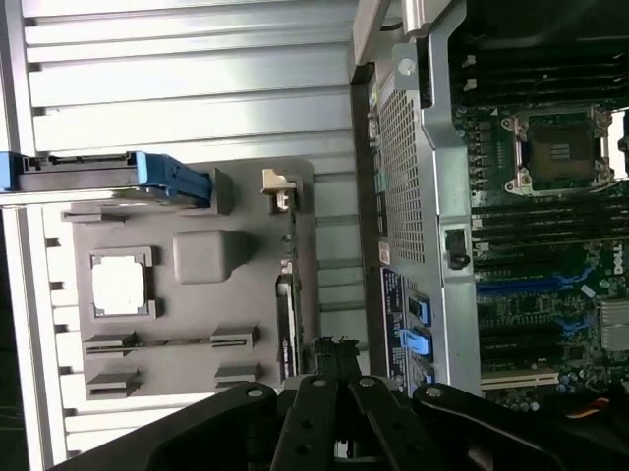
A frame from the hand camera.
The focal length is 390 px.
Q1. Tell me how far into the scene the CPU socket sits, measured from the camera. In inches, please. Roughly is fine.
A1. 13 in.

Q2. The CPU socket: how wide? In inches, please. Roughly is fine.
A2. 3 in.

